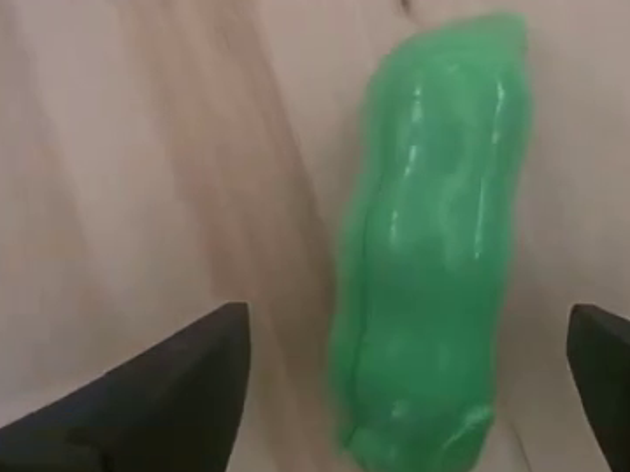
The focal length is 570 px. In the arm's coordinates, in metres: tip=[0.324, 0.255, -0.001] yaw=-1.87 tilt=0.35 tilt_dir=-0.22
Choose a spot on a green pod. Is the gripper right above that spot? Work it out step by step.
Green pod: at (427, 255)
Where the gripper would land: (423, 327)
Error right in the image ≈ -0.001 m
Error up in the image ≈ 0.014 m
Image right, in the arm's axes = (cos(yaw), sin(yaw)) = (cos(-1.87), sin(-1.87)) = (-0.295, -0.956)
Image up, in the arm's axes = (-sin(yaw), cos(yaw)) = (0.956, -0.295)
Move = error right * image right + error up * image up = -0.001 * (-0.295, -0.956) + 0.014 * (0.956, -0.295) = (0.014, -0.003) m
Goal = tip + move = (0.324, 0.255) + (0.014, -0.003) = (0.338, 0.252) m
Length of the move = sqrt(0.014^2 + (-0.003)^2) = 0.014 m
Lined up (within 0.02 m)? 0.014 < 0.02, so yes
